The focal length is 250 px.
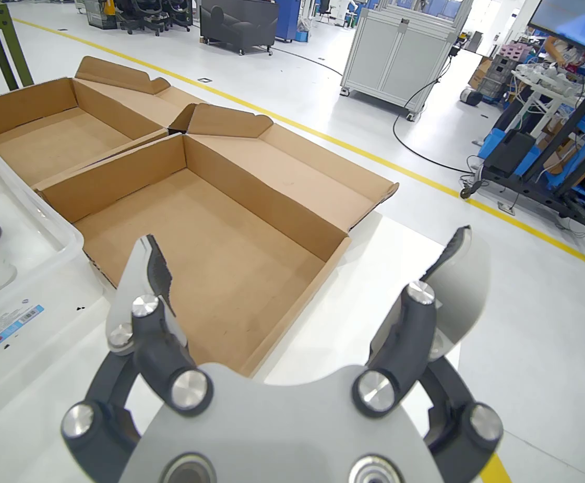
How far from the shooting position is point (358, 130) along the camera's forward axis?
2130 mm

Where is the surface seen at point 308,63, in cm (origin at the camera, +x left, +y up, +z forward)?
(-22.4, 266.3, 346.6)

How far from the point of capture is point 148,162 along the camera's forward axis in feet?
1.263

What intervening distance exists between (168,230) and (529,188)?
226.9cm

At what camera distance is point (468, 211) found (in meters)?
1.609

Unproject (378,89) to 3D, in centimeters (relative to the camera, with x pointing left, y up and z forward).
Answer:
(-86.8, 155.9, 238.7)

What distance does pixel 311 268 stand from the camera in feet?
1.198

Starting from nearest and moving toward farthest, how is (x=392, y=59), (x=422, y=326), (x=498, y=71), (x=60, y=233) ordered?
(x=422, y=326)
(x=60, y=233)
(x=392, y=59)
(x=498, y=71)

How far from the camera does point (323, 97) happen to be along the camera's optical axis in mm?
2570

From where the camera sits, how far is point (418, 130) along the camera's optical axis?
234.9 centimetres

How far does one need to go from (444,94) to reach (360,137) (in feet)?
8.559

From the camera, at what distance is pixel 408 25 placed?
2.083 m

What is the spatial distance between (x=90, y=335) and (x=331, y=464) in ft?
1.048

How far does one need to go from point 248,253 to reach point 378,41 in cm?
294.9

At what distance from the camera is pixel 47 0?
3.693 metres

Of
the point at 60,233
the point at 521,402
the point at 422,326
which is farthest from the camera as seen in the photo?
the point at 521,402

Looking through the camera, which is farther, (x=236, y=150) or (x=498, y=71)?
(x=498, y=71)

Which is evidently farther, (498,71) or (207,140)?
(498,71)

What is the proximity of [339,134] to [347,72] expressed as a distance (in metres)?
1.155

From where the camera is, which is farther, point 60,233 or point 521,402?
point 521,402

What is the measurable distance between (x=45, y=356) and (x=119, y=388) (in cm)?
27.0

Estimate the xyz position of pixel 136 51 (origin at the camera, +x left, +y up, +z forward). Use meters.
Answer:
(1.807, 2.171, 2.588)

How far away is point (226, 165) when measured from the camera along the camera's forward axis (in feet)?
1.277
